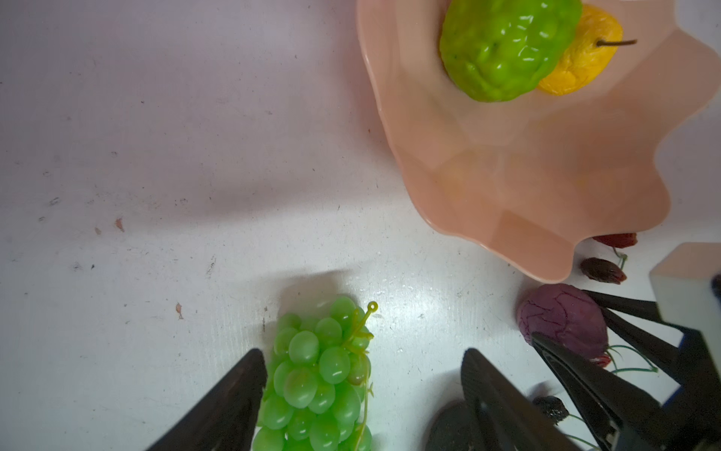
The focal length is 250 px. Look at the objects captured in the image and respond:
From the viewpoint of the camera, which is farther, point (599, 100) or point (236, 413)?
point (599, 100)

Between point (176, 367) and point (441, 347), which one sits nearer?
point (176, 367)

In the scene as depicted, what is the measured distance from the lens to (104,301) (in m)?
0.162

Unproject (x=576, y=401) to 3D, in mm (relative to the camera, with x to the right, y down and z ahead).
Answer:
(156, 122, 183)

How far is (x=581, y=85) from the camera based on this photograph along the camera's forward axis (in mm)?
178

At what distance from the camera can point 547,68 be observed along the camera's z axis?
0.148 metres

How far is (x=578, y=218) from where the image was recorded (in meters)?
0.189

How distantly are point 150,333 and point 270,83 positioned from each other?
177 mm

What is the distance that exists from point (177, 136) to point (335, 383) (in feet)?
0.571

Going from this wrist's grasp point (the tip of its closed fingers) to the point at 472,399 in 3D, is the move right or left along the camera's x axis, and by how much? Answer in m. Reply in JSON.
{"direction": "right", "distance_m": 0.039}

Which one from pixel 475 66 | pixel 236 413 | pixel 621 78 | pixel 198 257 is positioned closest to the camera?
pixel 236 413

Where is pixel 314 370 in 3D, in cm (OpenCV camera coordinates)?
(-2.7, 8.1, 14.6)

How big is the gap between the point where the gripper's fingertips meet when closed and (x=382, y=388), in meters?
0.148

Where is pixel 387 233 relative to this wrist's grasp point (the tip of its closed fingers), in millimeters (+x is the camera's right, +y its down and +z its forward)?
(22, -43, 107)

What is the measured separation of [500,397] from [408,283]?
0.461ft

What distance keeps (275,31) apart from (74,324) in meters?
0.218

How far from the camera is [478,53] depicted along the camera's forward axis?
0.470 ft

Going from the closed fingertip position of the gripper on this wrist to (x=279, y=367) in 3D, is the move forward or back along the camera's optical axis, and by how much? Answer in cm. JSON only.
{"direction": "forward", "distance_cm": 5.9}

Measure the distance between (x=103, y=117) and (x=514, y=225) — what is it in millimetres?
275

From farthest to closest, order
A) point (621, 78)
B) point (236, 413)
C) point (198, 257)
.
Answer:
point (621, 78), point (198, 257), point (236, 413)

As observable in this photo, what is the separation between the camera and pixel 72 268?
0.513 ft

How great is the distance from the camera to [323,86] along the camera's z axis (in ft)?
0.584

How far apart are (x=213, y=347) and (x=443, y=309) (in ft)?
0.601

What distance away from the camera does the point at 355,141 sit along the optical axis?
18.7 centimetres

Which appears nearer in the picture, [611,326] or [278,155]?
[278,155]

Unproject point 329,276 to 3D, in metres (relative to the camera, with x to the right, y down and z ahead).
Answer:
(-0.024, 0.039, 0.194)

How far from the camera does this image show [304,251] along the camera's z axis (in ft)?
0.617
